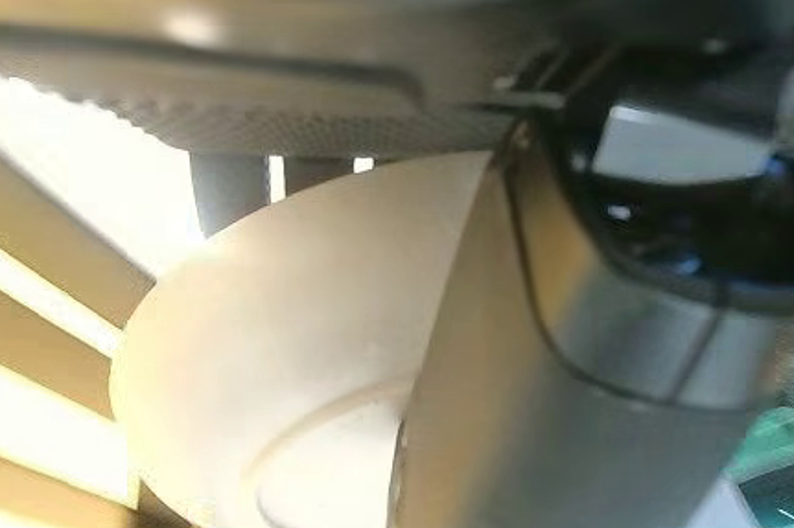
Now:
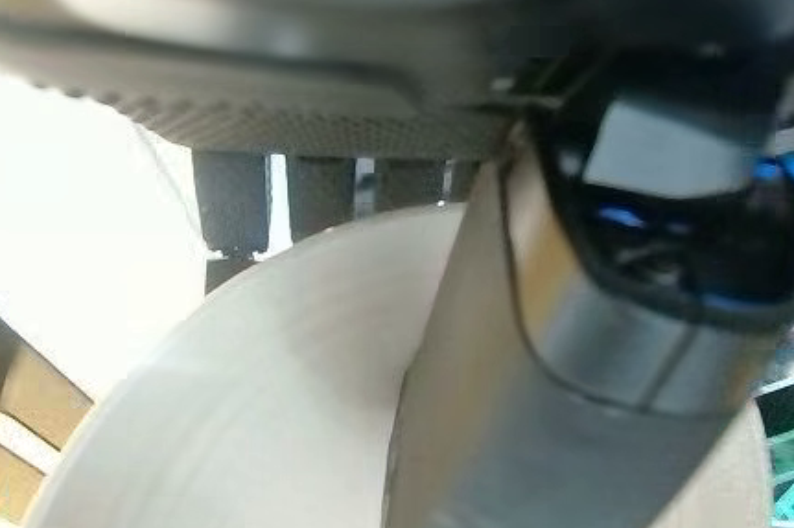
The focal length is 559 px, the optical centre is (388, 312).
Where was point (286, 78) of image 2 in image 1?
on the gripper
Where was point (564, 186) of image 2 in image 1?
on the gripper
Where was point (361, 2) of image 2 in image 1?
moved
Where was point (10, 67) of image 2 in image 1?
on the gripper
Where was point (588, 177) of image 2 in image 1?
on the gripper
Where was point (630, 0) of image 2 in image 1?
on the gripper
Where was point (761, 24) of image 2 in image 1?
on the gripper
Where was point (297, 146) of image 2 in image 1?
on the gripper
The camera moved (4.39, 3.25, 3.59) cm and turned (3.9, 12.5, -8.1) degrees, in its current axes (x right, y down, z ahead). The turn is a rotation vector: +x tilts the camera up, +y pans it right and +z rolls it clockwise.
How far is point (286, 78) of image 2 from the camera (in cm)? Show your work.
In image 1: it moves with the camera, so can't triangulate
Estimated depth ≈ 6.2 cm
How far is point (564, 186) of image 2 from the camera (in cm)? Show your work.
In image 1: it moves with the camera, so can't triangulate
Estimated depth ≈ 4.8 cm
